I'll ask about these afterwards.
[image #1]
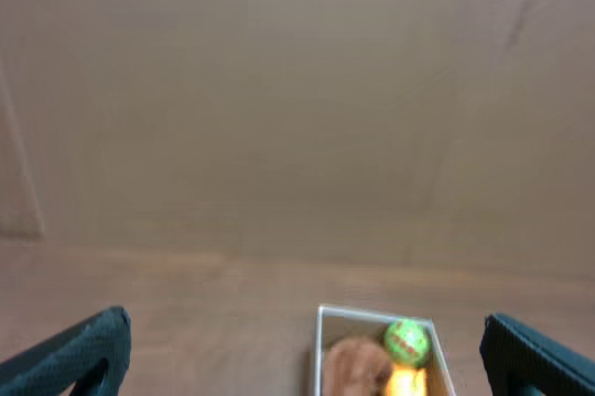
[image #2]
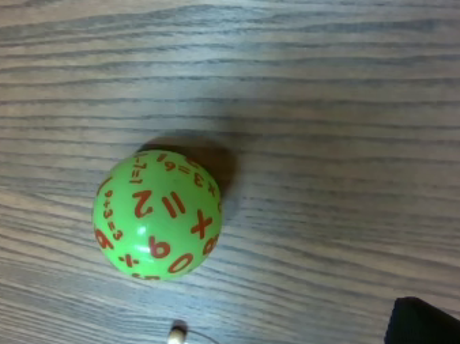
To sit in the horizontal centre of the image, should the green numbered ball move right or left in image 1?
Left
